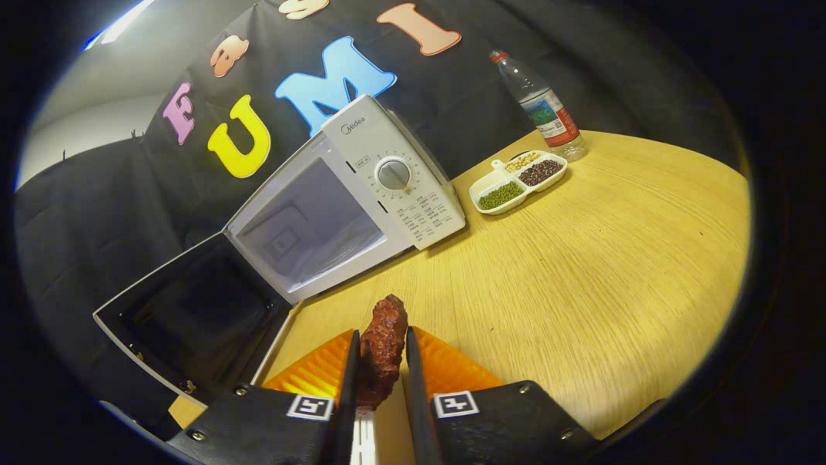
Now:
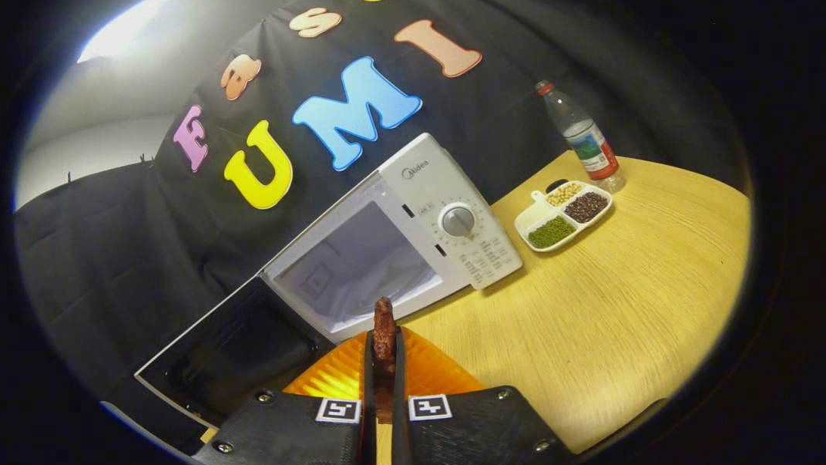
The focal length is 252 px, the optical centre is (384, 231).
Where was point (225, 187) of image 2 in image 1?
[208, 158]
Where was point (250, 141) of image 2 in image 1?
[233, 114]
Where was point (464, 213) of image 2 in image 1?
[398, 166]
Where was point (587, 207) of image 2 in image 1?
[541, 173]
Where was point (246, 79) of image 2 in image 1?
[233, 57]
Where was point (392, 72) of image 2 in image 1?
[371, 50]
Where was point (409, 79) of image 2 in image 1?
[386, 57]
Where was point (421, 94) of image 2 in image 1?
[397, 70]
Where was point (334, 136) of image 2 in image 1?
[312, 109]
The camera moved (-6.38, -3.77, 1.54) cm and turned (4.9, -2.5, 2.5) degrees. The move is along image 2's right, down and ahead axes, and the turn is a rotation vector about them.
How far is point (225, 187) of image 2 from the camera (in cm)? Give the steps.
Same point in image 1: (208, 158)
Lens distortion: too large to triangulate
Depth by eye: about 88.5 cm
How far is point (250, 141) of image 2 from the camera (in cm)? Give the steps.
Same point in image 1: (233, 114)
Lens distortion: too large to triangulate
Depth by eye: about 80.4 cm
